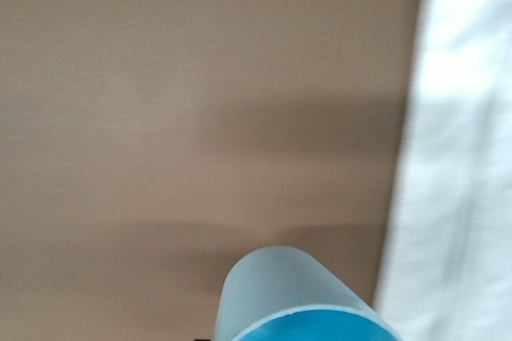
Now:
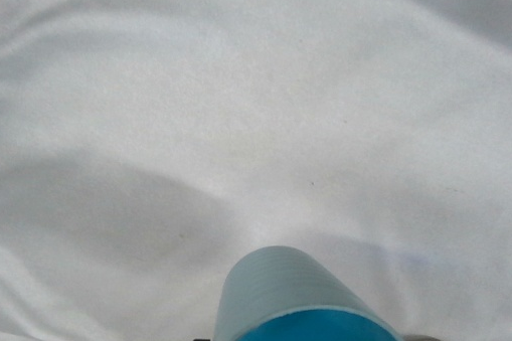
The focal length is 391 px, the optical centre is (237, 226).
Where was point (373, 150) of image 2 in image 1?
out of view
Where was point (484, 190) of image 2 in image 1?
out of view
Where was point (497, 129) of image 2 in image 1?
out of view
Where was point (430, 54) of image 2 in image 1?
out of view
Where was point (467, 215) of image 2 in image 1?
out of view
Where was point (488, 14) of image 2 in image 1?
out of view
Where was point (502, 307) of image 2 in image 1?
out of view
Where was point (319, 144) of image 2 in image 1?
out of view
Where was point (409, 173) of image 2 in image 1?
out of view
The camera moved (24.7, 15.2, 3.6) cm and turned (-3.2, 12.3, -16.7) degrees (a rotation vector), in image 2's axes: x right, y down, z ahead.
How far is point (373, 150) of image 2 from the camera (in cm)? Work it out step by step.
Match in image 1: out of view, so can't triangulate
Estimated depth: about 27.5 cm
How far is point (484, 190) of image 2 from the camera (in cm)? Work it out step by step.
Match in image 1: out of view, so can't triangulate
Estimated depth: about 29.2 cm
